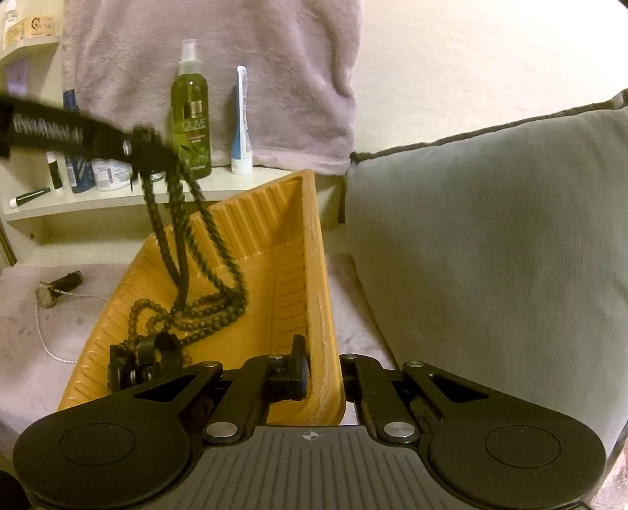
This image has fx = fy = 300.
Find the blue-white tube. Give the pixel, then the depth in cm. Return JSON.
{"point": [241, 124], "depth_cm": 32.8}

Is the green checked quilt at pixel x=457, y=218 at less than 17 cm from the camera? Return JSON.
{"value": null}

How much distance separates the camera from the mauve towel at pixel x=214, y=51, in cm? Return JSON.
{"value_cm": 29.8}

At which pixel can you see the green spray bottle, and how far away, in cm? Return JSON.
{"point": [190, 120], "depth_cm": 31.2}

